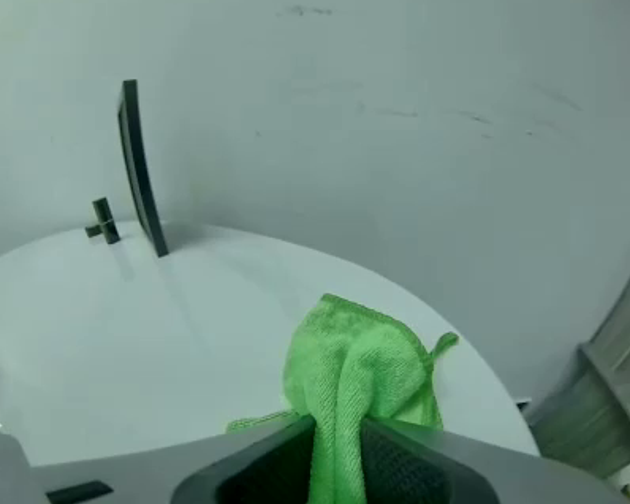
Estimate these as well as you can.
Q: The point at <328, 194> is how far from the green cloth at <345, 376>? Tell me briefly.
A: 12.9 inches
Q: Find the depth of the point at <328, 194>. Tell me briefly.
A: 15.5 inches.
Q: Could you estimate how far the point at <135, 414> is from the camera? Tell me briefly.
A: Looks like 4.2 inches.
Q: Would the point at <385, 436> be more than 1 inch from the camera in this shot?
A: yes
